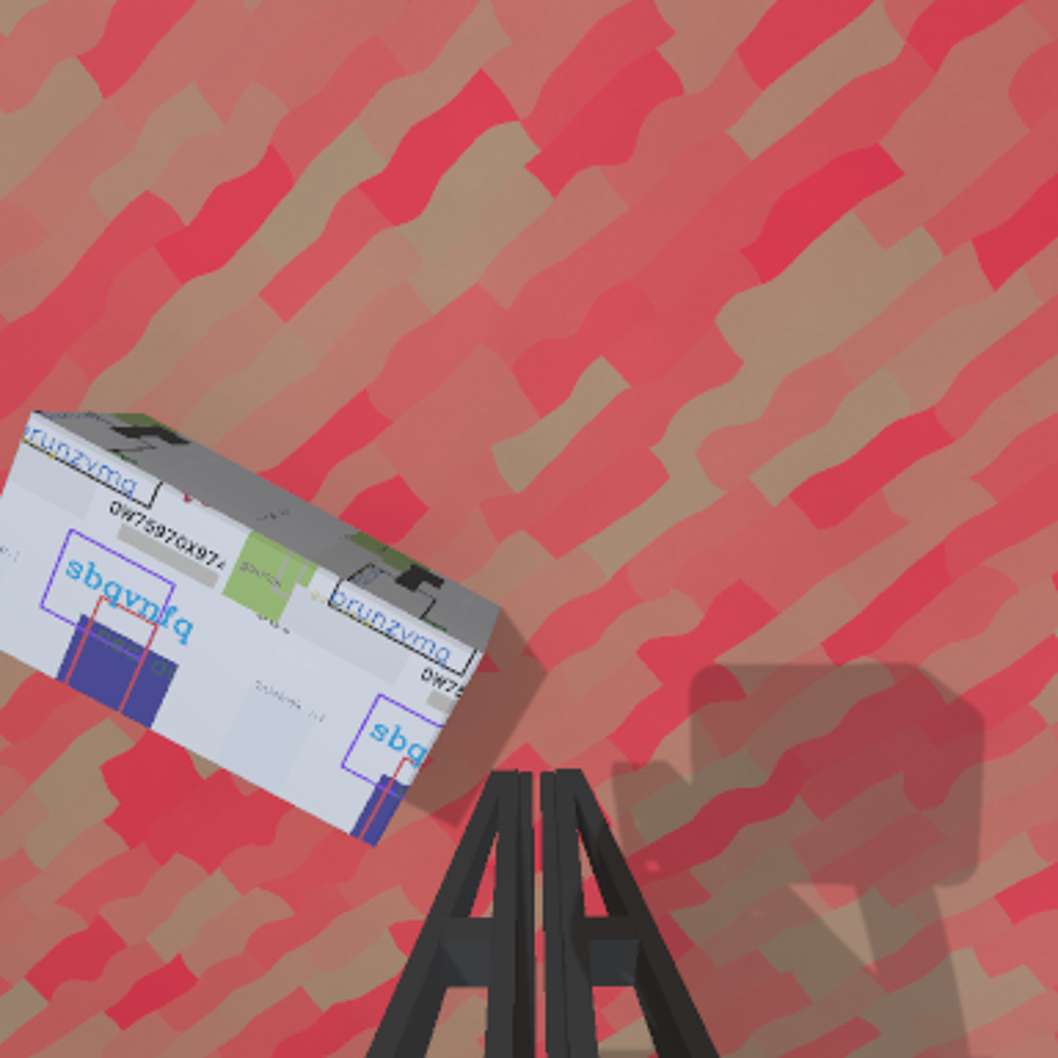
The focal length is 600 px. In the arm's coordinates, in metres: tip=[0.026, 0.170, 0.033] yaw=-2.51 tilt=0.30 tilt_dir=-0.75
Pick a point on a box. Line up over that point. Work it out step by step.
Box: at (224, 613)
Where the gripper would land: (548, 637)
Offset right in the image ~ -0.055 m
Offset up in the image ~ 0.015 m
Image right, in the arm's axes = (cos(yaw), sin(yaw)) = (cos(-2.51), sin(-2.51)) = (-0.807, -0.590)
Image up, in the arm's axes = (-sin(yaw), cos(yaw)) = (0.590, -0.807)
Move = offset right * image right + offset up * image up = -0.055 * (-0.807, -0.590) + 0.015 * (0.590, -0.807) = (0.053, 0.020) m
Target = tip + move = (0.026, 0.170) + (0.053, 0.020) = (0.079, 0.190) m
Length of the move = sqrt(0.053**2 + 0.020**2) = 0.057 m
Lined up before the move (within 0.02 m)? 0.057 >= 0.02, so no
